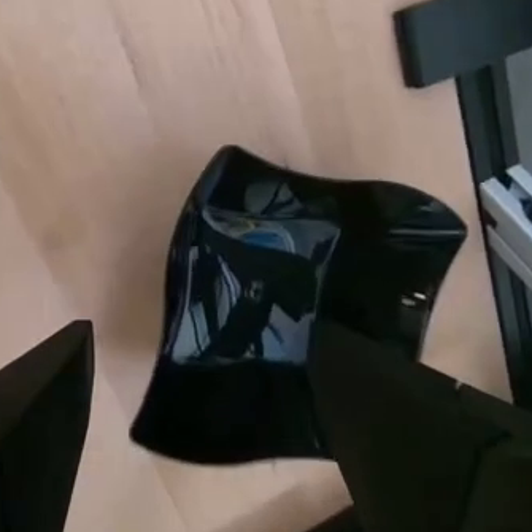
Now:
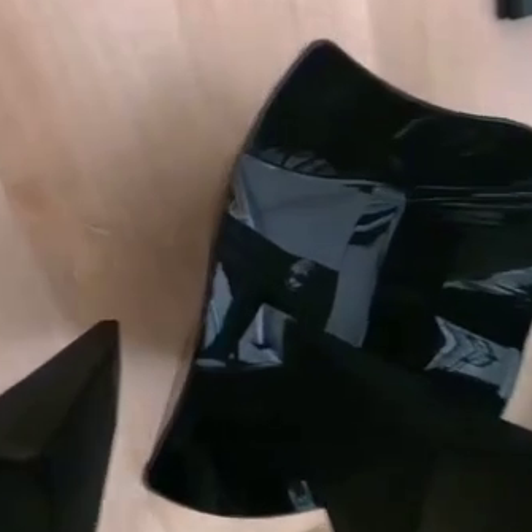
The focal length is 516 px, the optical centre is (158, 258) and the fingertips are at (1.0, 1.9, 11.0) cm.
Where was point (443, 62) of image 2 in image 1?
[362, 125]
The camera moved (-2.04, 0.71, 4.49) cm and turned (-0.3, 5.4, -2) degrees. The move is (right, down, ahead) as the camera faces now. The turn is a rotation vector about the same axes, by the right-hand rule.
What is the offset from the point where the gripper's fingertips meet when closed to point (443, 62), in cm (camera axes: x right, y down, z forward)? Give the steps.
Match in image 1: (362, 125)
Lens distortion: small
Corrected for the turn = (362, 125) rotated by (0.3, -5.4, 2) degrees = (312, 133)
Shift in x = 312 - 443 = -131 px
Pixels from centre = 312 - 158 = 154 px
Depth = (focal length * move right - pixels from centre * move ahead) / shift = (516 * (-2.04) - 154 * 4.49) / (-131) = (-1052.64 - 691.46) / (-131) = -1744.1 / (-131) = 13.3 cm
Right of the camera = (x - centre x) * depth / focal length = (443 - 158) * 13.3 / 516 = 7.3 cm
Down from the camera = (y - centre y) * depth / focal length = (62 - 258) * 13.3 / 516 = -5.1 cm
From the fingertips = (right, down, depth) - fingertips = (7.3, -5.1, 13.3) - (1.0, 1.9, 11.0) = (6.3, -7.0, 2.3) cm
Between the fingers? no
